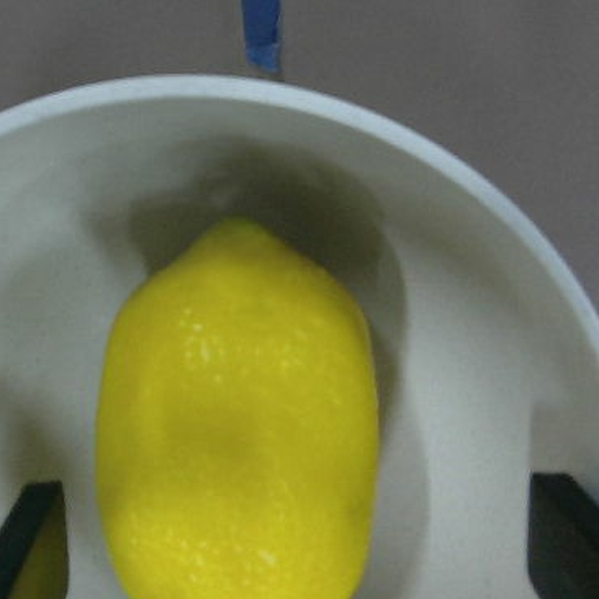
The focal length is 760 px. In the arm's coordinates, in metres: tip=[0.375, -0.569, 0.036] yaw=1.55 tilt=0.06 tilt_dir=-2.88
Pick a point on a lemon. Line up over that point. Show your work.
Lemon: pixel (238, 449)
Where the gripper would land: (291, 494)
Offset right in the image ≈ -0.010 m
Offset up in the image ≈ 0.018 m
Image right, in the arm's axes = (cos(yaw), sin(yaw)) = (cos(1.55), sin(1.55)) = (0.021, 1.000)
Image up, in the arm's axes = (-sin(yaw), cos(yaw)) = (-1.000, 0.021)
Move = offset right · image right + offset up · image up = -0.010 · (0.021, 1.000) + 0.018 · (-1.000, 0.021) = (-0.018, -0.010) m
New position = tip + move = (0.375, -0.569) + (-0.018, -0.010) = (0.357, -0.579) m
Distance to move = √((-0.018)² + (-0.010)²) = 0.021 m
Lined up before moving (within 0.02 m)? 0.021 ≥ 0.02, so no
